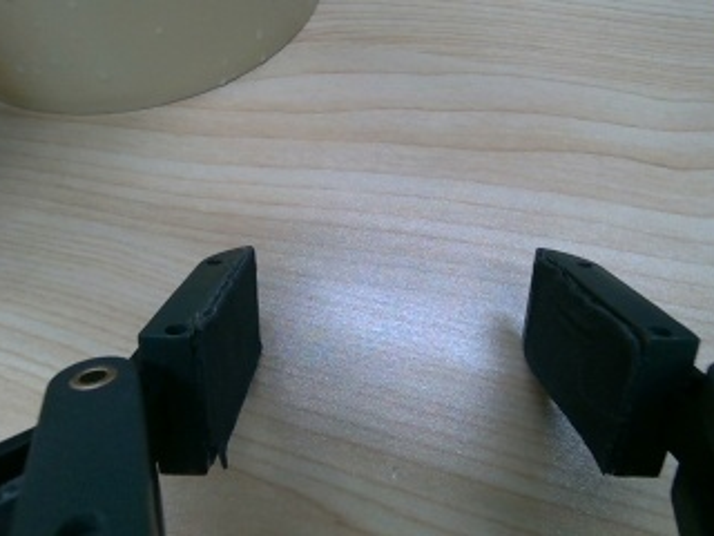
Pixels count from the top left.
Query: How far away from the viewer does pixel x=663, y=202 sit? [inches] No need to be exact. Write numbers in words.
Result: Five inches.
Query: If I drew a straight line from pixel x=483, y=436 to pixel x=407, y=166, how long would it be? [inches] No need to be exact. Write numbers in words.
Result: Three inches.
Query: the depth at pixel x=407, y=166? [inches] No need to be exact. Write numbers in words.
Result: Five inches.
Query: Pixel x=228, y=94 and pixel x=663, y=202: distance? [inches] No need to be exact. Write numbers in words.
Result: Five inches.
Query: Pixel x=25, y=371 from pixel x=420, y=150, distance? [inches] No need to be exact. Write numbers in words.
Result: Four inches.
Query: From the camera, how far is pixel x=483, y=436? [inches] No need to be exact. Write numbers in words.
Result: Four inches.
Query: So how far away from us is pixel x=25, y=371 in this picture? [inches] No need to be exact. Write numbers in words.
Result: Four inches.
